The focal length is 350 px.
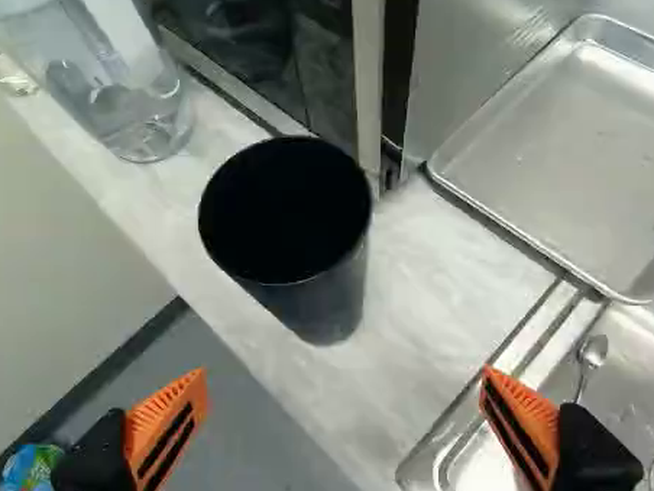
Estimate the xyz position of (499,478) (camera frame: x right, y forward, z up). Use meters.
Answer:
(0.131, 0.229, -0.176)

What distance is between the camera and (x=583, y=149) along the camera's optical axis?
1.170ft

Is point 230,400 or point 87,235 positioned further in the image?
point 230,400

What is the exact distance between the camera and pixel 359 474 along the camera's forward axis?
24.7 cm

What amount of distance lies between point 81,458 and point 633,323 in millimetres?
596

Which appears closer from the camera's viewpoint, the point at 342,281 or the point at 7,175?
the point at 342,281

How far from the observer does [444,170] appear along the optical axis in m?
0.364

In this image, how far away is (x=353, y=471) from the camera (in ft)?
0.815

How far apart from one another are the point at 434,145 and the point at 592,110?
194 mm

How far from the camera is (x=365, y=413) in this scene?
0.267 meters

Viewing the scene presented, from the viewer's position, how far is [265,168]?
0.209m

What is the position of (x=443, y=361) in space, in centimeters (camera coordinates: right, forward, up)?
(9.9, 27.6, -9.9)

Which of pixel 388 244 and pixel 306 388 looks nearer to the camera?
pixel 306 388

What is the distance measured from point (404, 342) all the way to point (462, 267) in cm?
8.9

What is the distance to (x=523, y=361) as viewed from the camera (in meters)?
0.266

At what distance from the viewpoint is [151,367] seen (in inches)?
42.16

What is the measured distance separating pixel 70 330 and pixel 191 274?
91.7 centimetres
